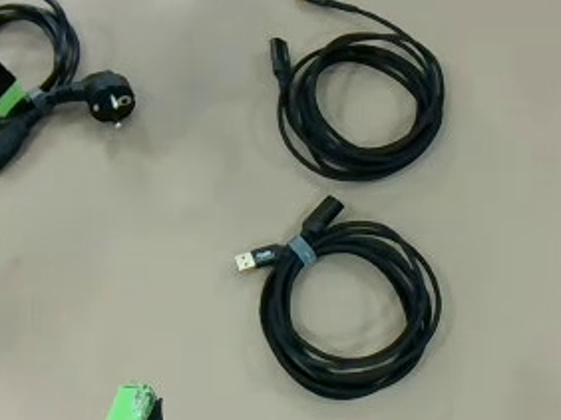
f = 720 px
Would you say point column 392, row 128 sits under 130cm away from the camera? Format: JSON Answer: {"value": true}
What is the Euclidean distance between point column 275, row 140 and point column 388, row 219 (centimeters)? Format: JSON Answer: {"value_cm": 10.9}
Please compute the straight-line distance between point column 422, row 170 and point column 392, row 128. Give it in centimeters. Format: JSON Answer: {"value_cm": 4.2}
